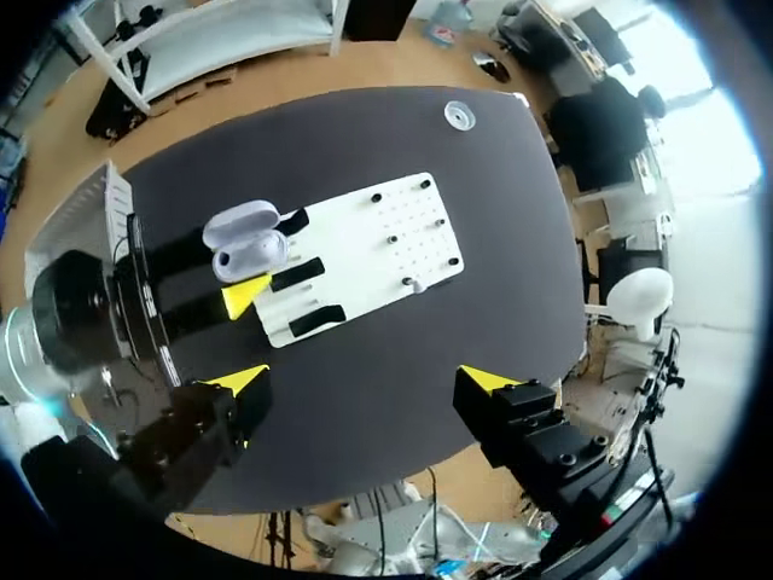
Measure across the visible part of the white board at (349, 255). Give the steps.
True span: about 15.6 cm
Opposite edges: (326, 200), (372, 309)
Span in the image = sqrt((372 - 326)^2 + (309 - 200)^2) = 118 px
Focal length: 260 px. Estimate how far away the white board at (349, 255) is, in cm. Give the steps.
Depth = focal length * true span / span in the image = 260 * 15.6 / 118 = 34.4 cm
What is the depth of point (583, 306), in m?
0.48
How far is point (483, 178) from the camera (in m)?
0.39
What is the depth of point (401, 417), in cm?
35.6
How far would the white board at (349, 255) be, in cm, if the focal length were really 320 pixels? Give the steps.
Depth = focal length * true span / span in the image = 320 * 15.6 / 118 = 42.3 cm
